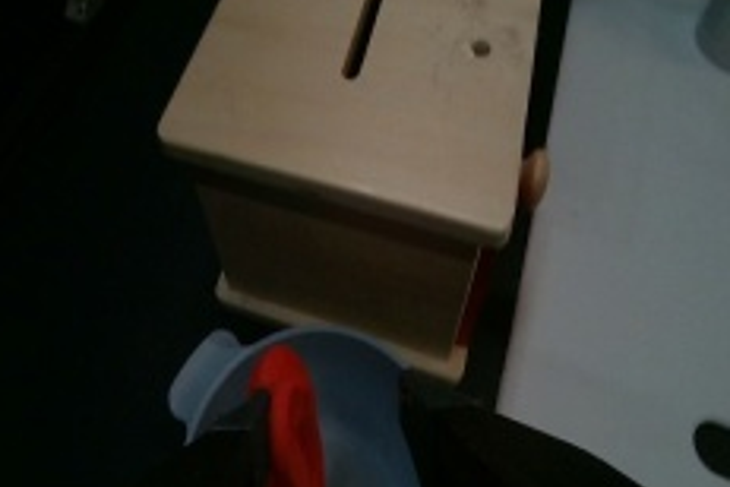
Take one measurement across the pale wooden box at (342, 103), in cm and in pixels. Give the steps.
Real span ~ 15.4 cm
Edge pixels: (193, 55), (520, 162)
Span in pixels = sqrt((520 - 193)**2 + (162 - 55)**2) = 344 px
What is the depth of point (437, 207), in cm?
19.5
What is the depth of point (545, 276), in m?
0.30
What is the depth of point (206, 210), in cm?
25.4
